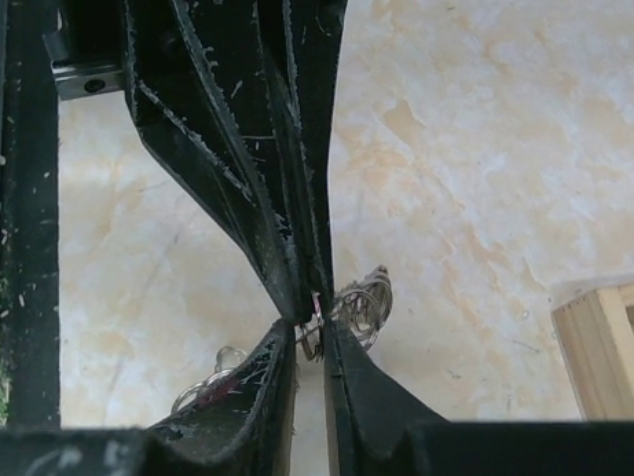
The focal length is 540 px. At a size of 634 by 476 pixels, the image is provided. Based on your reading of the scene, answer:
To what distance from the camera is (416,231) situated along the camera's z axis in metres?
0.371

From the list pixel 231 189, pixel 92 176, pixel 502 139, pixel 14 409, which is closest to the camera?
pixel 231 189

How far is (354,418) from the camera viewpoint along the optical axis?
0.080 metres

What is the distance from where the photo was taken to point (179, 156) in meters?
0.166

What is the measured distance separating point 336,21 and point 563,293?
1.004 feet

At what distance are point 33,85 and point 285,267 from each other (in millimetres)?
331

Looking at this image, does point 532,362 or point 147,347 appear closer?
point 147,347

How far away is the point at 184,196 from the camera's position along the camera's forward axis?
13.99 inches

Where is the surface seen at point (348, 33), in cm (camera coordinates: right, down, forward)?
(2.6, -16.4, 43.7)

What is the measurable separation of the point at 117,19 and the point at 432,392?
26.5 cm

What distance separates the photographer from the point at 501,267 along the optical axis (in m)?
0.369

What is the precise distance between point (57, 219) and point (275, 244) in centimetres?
26.2

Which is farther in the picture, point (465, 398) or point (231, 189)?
point (465, 398)

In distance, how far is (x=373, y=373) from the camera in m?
0.102

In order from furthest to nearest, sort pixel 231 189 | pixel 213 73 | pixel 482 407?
pixel 482 407 > pixel 231 189 > pixel 213 73

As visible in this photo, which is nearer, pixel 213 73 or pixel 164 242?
pixel 213 73

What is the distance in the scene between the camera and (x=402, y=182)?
386mm

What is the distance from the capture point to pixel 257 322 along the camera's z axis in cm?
32.8

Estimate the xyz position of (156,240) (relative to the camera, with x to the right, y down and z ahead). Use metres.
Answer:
(-0.101, 0.002, 0.340)

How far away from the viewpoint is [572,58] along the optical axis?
18.37 inches

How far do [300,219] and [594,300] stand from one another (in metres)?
0.246

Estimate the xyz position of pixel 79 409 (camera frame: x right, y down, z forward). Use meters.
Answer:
(-0.130, 0.094, 0.292)

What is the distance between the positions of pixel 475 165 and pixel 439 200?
1.74 inches
